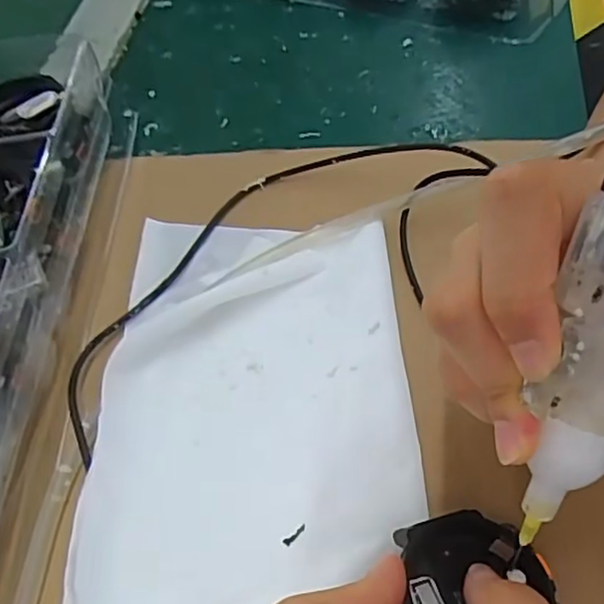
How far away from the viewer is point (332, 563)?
0.633 feet

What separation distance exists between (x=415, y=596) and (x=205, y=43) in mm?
369

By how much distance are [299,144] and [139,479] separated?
197 millimetres

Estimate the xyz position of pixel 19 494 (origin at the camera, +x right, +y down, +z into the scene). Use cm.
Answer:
(-10.1, 7.3, 24.2)

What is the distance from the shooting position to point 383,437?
22.1 centimetres

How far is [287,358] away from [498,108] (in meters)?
0.198

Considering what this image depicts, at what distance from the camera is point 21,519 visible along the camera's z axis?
236 mm

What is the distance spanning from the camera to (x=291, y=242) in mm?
286

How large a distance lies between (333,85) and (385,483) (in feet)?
0.843

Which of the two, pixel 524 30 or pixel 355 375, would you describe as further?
pixel 524 30

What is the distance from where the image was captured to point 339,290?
0.268 metres

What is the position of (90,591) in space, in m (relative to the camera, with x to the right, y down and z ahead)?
(-0.067, 0.096, 0.205)

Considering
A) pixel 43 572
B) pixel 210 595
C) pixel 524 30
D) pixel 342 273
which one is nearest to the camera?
pixel 210 595

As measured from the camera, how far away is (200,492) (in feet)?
0.733

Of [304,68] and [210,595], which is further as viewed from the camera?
[304,68]

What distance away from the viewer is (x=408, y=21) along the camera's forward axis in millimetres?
408

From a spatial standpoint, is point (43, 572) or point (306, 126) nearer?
point (43, 572)

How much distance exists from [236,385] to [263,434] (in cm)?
2.5

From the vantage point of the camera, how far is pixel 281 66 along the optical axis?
40.3 centimetres

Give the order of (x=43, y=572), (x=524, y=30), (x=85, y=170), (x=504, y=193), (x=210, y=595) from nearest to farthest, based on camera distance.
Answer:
1. (x=504, y=193)
2. (x=210, y=595)
3. (x=43, y=572)
4. (x=85, y=170)
5. (x=524, y=30)

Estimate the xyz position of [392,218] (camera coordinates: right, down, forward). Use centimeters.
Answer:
(4.3, -3.5, 28.5)

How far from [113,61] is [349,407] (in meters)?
0.297

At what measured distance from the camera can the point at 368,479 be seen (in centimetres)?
21.2
